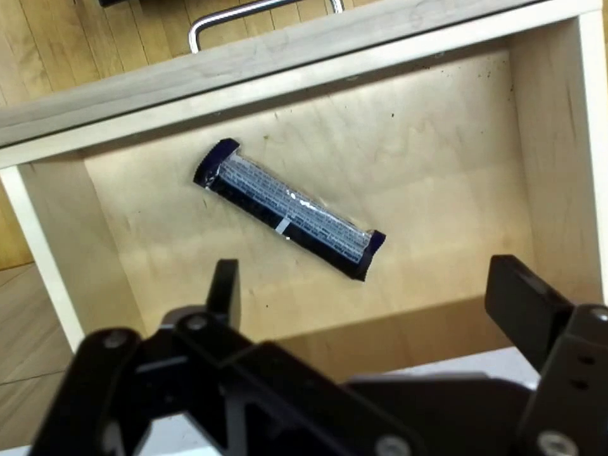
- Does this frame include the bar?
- yes
